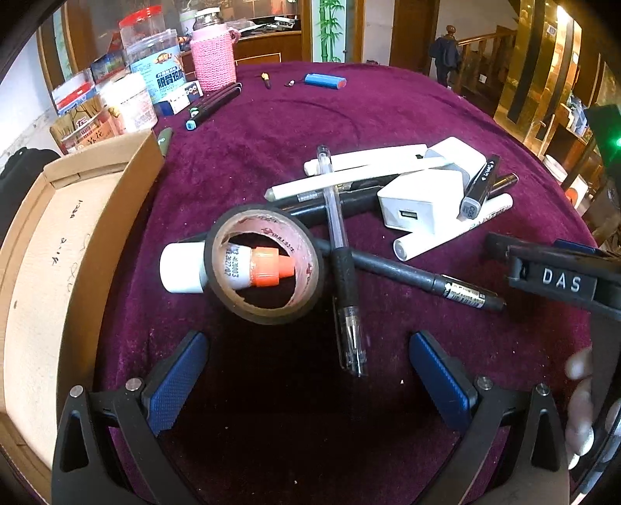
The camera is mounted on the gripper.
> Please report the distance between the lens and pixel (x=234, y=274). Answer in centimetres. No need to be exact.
The camera is 11 centimetres from pixel (x=234, y=274).
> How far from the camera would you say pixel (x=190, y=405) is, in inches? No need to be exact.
4 inches or so.
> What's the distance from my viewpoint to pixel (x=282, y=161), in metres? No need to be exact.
I'd estimate 0.19 metres.
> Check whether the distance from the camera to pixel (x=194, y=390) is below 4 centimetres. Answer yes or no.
No.
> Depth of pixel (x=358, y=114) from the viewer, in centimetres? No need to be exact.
That's 25 centimetres.
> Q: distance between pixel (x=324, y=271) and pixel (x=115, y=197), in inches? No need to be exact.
~5 inches
